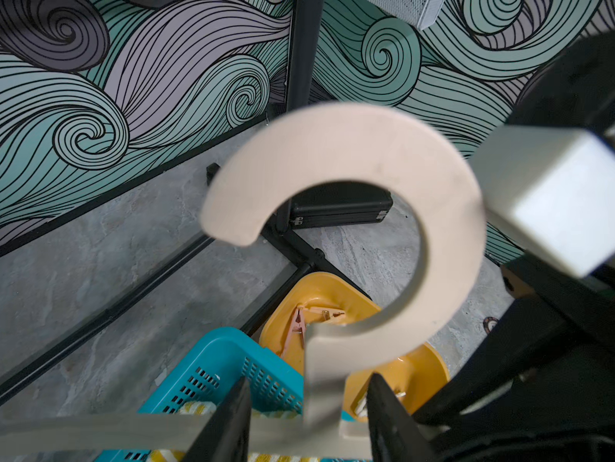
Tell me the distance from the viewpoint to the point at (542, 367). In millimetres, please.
97

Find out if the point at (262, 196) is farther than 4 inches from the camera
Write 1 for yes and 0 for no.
0

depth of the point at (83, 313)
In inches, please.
14.8

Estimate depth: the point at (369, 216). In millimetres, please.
512

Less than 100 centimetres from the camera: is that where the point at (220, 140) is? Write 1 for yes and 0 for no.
1

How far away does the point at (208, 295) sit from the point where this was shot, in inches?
16.4

